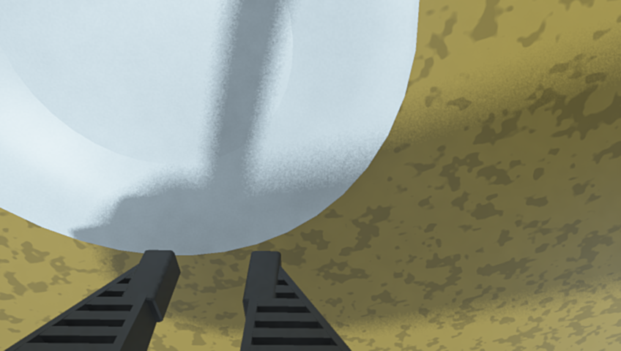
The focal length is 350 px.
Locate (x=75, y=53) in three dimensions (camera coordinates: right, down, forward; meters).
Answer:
(-0.073, -0.038, 0.110)

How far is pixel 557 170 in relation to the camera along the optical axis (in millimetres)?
150

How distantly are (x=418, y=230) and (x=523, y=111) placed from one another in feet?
0.221

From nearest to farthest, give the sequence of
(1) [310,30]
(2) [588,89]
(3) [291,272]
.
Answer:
(1) [310,30]
(2) [588,89]
(3) [291,272]

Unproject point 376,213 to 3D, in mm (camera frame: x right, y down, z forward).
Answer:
(30, 17, 159)

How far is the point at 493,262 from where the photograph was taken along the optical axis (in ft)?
0.598

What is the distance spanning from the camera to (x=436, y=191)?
15.4cm

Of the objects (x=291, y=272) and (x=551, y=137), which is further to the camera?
(x=291, y=272)

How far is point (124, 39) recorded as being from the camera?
0.354ft

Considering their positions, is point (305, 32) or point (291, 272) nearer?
point (305, 32)

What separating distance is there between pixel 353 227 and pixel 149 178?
9.0 centimetres

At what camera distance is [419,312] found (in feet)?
0.672

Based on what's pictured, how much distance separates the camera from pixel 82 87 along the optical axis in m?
0.116

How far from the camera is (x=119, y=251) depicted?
0.540ft

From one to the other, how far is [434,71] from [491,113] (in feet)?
0.099

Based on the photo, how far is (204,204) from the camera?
137 mm

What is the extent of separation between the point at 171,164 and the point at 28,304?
12.8 cm
